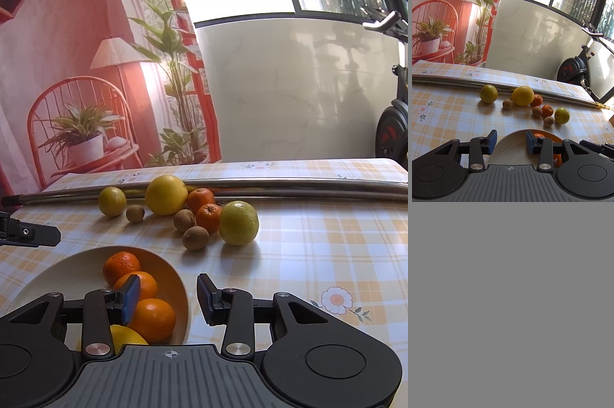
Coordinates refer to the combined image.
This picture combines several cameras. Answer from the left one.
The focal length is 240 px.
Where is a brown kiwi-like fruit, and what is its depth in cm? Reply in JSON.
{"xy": [196, 238], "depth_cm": 25.9}
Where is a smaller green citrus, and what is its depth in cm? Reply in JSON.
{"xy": [112, 201], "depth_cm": 36.3}
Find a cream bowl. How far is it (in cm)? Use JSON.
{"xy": [181, 290], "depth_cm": 19.1}
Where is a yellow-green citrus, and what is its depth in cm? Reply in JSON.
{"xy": [239, 222], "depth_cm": 23.5}
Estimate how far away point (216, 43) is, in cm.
102.9
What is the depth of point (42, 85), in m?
0.637
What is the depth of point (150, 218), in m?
0.352
